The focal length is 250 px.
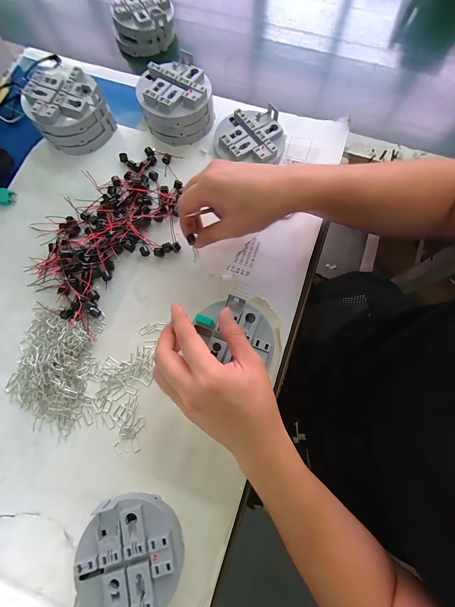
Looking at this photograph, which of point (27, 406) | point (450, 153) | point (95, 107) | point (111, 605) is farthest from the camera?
point (450, 153)

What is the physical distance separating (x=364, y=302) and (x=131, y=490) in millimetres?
408

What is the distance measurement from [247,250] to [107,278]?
0.624 ft

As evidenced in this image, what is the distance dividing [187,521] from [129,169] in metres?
0.448

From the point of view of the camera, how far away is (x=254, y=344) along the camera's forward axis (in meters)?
0.291

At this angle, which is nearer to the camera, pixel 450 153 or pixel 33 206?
pixel 33 206

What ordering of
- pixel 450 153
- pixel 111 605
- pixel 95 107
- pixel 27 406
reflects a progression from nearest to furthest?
pixel 111 605, pixel 27 406, pixel 95 107, pixel 450 153

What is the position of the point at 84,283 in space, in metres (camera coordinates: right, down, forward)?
(-0.186, -0.025, 0.326)

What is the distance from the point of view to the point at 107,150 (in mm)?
381

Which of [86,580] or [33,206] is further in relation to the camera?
[33,206]

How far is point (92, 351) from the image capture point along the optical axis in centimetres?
31.1

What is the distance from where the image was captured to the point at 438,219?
0.293m

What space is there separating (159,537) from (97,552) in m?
0.062

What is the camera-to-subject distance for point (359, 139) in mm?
380

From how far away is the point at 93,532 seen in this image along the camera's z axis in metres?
0.251

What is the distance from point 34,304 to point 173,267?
7.30 inches

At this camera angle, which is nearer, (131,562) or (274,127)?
(131,562)

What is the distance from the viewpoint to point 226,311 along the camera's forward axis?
0.256 metres

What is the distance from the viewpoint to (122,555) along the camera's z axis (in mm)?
241

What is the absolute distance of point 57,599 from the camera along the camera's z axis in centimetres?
25.2

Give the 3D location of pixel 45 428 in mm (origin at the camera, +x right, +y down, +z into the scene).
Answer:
(-212, 145, 293)

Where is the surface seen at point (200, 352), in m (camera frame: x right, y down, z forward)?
(-0.024, 0.043, 0.222)

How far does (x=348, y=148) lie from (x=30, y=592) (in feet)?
2.159
